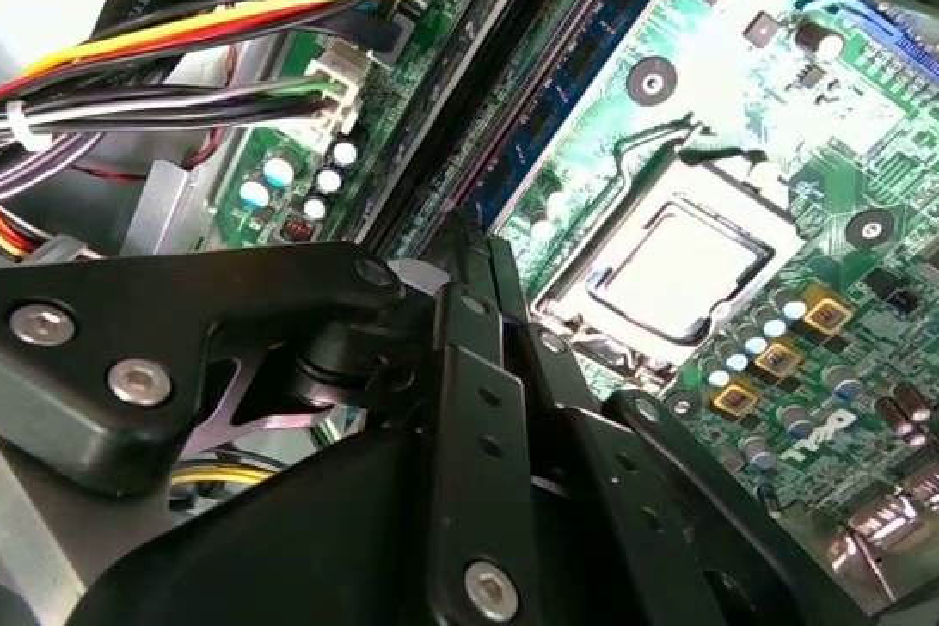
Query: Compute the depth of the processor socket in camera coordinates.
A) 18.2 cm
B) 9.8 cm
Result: A
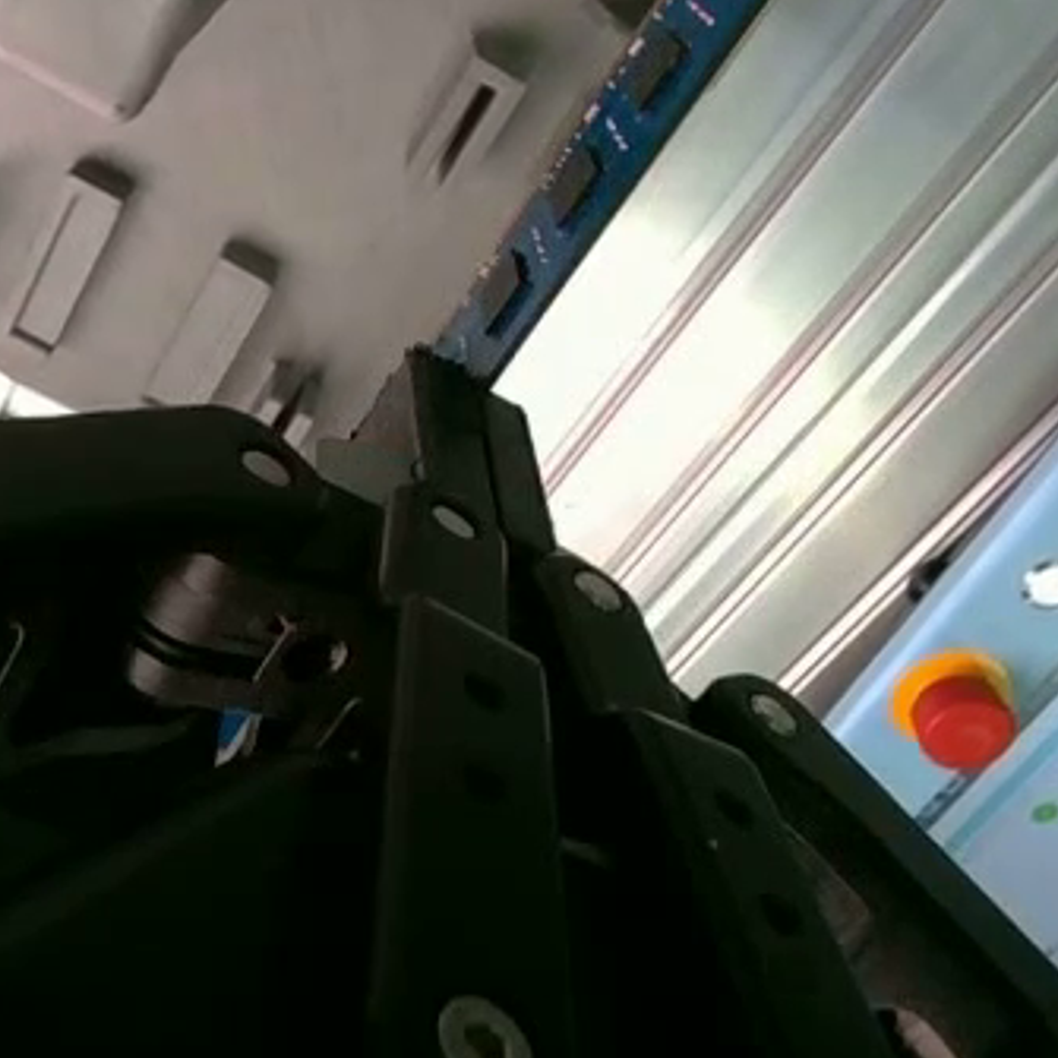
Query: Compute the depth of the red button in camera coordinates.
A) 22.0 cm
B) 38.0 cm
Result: B
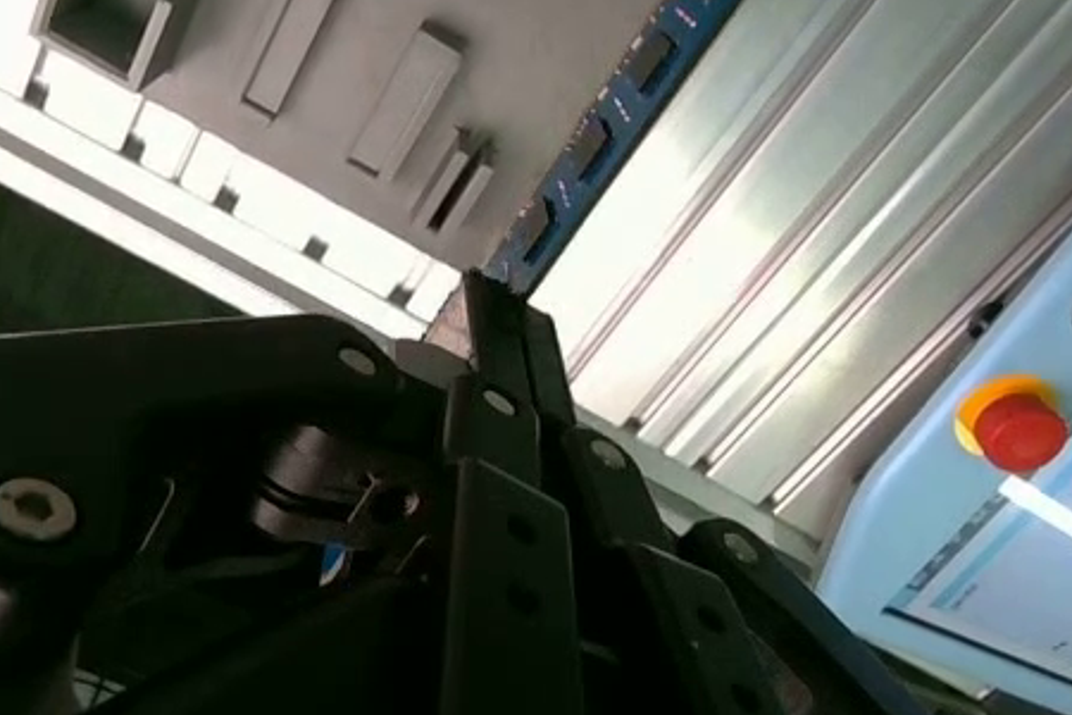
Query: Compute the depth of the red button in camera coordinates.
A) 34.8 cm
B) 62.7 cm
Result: A
